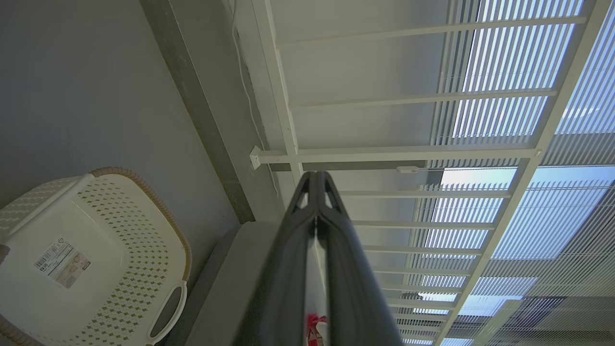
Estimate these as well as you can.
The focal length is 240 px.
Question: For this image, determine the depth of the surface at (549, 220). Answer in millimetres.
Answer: 1083 mm

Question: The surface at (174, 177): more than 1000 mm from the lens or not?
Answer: no

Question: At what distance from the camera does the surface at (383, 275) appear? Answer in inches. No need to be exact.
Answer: 56 in

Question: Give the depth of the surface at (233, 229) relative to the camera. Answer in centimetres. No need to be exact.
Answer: 75 cm

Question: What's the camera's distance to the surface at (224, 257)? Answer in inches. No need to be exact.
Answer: 26 in

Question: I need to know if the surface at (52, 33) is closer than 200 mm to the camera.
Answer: no

